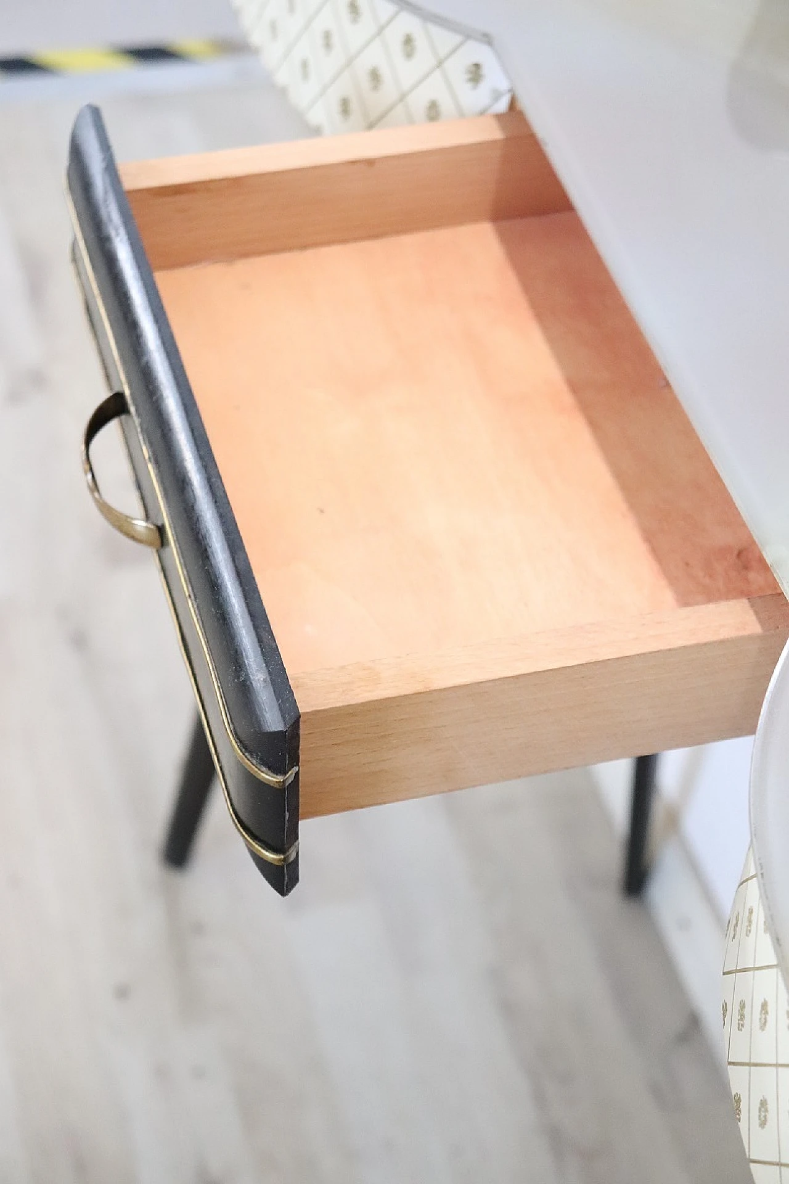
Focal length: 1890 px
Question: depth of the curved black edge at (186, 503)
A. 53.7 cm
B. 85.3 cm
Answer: B

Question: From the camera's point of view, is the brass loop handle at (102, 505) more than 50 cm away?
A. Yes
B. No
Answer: A

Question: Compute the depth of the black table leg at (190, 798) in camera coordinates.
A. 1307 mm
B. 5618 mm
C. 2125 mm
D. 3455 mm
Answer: A

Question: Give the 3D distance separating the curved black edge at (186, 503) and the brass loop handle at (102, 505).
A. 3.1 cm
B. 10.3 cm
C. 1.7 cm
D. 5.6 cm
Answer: B

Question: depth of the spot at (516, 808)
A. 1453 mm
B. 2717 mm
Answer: A

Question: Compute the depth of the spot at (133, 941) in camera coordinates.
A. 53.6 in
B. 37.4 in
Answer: A

